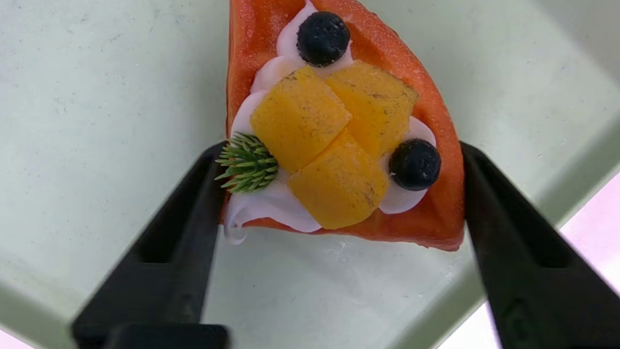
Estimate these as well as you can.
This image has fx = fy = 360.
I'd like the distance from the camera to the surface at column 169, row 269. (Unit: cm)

Maybe 7.2 cm.

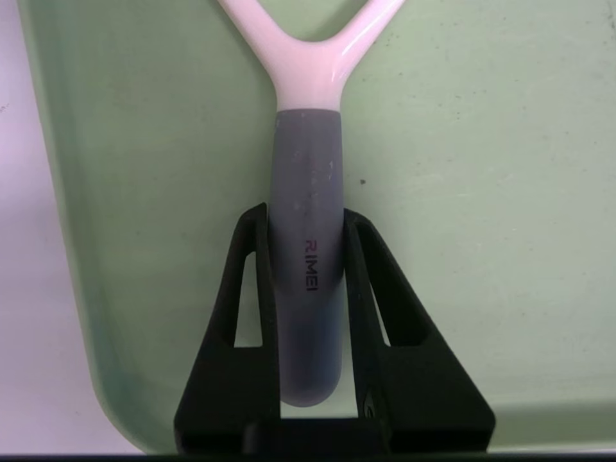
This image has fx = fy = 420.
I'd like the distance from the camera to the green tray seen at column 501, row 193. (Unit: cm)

Maybe 12.1 cm.

